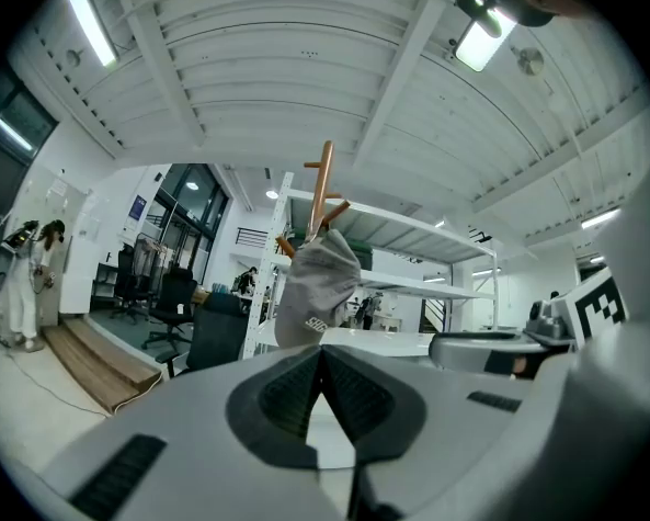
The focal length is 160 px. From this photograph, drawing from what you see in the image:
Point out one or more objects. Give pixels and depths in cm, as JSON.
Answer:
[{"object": "rack", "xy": [321, 188], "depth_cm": 41.6}, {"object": "cap", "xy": [316, 293], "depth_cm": 26.5}]

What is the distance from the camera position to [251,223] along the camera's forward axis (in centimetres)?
608.6

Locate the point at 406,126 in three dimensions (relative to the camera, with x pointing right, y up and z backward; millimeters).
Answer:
(773, 1271, -1244)

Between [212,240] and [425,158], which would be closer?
[425,158]

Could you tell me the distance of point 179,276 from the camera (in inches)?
74.88

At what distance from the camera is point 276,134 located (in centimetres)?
152.0

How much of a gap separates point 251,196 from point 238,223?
1.168 m

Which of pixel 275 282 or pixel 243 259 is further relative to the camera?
pixel 243 259

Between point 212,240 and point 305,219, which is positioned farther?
point 212,240

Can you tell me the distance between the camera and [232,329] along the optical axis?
4.008 feet

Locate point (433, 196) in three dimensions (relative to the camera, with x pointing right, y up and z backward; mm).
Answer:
(1402, 829, -1865)

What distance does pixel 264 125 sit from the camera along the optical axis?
1.410 meters

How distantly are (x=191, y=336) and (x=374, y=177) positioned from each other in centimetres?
315.9

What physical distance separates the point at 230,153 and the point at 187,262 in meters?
4.230

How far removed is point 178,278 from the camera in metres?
1.881

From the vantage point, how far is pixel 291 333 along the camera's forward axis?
0.961 feet

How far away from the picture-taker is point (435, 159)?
1.512 metres

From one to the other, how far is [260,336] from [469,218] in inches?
108.83
